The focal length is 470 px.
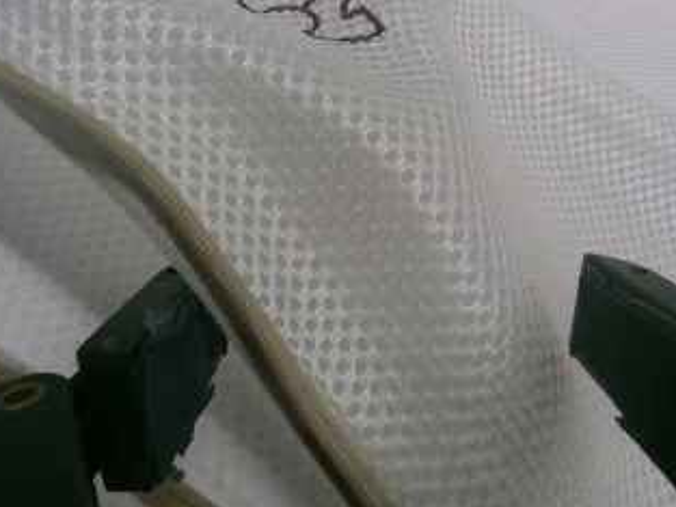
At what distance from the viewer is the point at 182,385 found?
0.08 meters

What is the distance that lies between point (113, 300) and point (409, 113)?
78 mm

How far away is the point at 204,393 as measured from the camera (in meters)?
0.08

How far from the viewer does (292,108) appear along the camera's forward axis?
0.327 feet

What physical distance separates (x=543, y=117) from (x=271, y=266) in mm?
139

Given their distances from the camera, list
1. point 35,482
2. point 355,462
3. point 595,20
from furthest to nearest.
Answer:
1. point 595,20
2. point 355,462
3. point 35,482

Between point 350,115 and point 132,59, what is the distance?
0.147ft

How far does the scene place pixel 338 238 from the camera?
9.8 centimetres

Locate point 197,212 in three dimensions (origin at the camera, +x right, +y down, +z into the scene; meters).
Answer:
(-0.026, -0.008, 0.090)

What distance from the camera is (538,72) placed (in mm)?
187

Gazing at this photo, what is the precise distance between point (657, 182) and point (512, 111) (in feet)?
0.20

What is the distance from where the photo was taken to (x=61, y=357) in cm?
8.9

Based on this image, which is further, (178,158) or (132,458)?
(178,158)

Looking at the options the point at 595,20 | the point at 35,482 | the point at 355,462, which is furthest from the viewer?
the point at 595,20

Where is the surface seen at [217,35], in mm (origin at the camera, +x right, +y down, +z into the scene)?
(-25, -45, 98)

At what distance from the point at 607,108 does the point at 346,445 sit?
6.71 inches

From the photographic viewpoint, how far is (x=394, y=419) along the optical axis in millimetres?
91

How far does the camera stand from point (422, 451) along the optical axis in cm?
9.1

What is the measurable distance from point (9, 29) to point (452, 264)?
100mm

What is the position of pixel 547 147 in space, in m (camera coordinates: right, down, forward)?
(0.080, -0.040, 0.175)

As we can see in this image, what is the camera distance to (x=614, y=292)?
0.269 feet

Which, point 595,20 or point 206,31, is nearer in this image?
point 206,31
